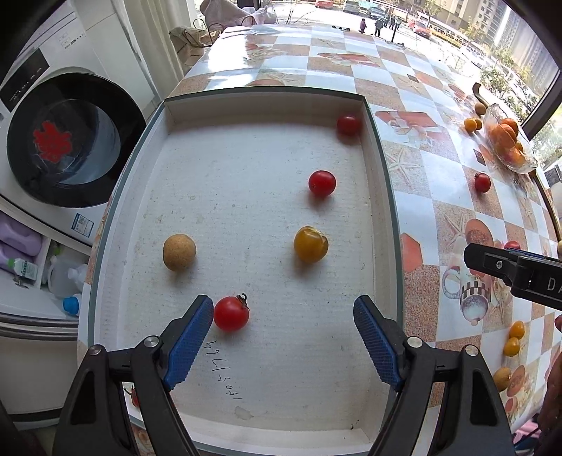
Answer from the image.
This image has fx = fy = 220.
### Within the frame, could more equal-width items be lined up side by side to the left of the tan round fruit at <178, 255> than to its right?
no

### If a text caption were centered exactly between the tan round fruit at <178, 255> and the yellow tomato at <311, 244>, on which side of the caption would the yellow tomato at <311, 244> be: right or left?
right

